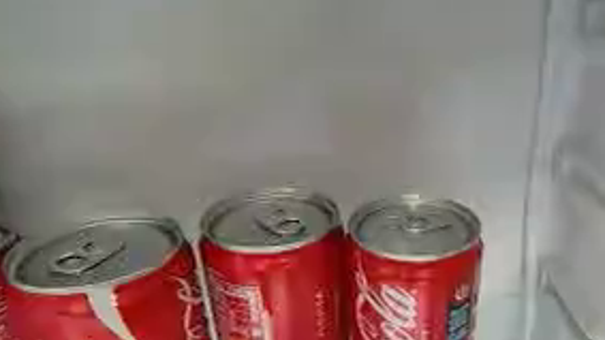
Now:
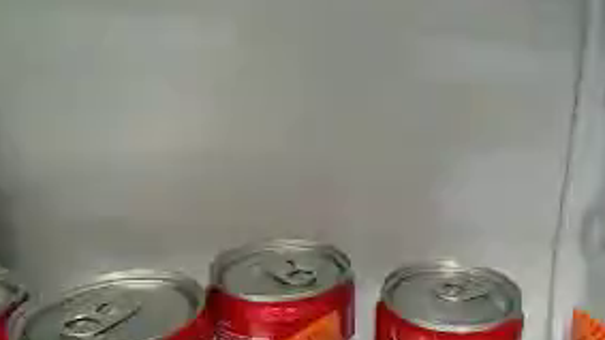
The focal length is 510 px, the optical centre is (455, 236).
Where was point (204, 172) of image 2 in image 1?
[179, 113]
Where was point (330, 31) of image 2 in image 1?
out of view
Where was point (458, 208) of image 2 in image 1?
[432, 143]
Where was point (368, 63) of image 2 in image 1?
out of view
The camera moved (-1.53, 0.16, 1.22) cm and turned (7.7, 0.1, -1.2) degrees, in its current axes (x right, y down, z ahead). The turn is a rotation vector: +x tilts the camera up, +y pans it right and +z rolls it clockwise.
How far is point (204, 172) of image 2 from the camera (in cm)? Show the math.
Match in image 1: (179, 113)
Lens distortion: small
Corrected for the turn = (179, 113) rotated by (-7.7, -0.1, 1.2) degrees = (186, 178)
Parallax in x = 186 - 204 = -18 px
Pixels from centre = 186 - 455 = -269 px
Depth = (focal length · move right - pixels from centre · move ahead) / parallax = (510 · (-1.53) - (-269) · 1.22) / (-18) = (-780.3 - (-328.18)) / (-18) = -452.12 / (-18) = 25.1 cm
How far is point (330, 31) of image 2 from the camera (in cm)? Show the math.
Match in image 1: out of view, so can't triangulate
Estimated depth ≈ 24.9 cm
